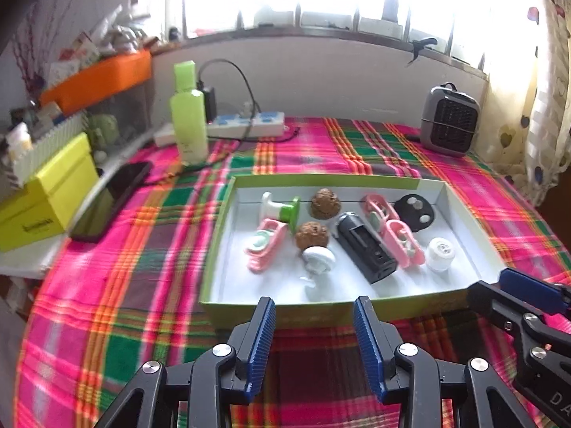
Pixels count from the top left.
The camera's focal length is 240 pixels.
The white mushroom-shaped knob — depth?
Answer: 18.1 cm
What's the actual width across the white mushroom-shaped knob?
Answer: 2.4 cm
